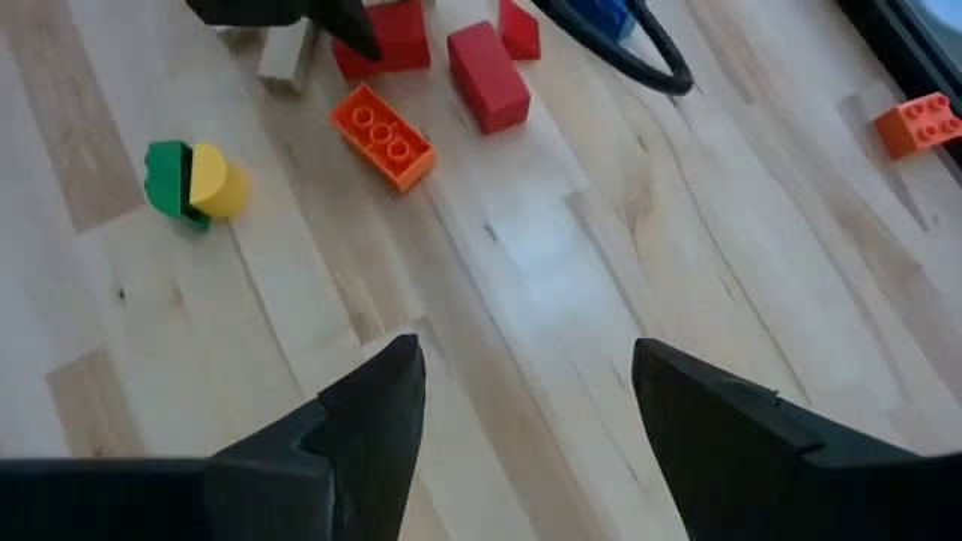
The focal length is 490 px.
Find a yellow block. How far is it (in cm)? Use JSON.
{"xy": [218, 179], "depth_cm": 28.8}
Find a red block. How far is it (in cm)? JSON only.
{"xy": [489, 81], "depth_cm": 30.3}
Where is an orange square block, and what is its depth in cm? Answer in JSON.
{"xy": [369, 122], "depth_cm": 30.5}
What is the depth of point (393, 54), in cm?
32.0
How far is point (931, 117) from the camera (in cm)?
31.2
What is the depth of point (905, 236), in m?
0.316
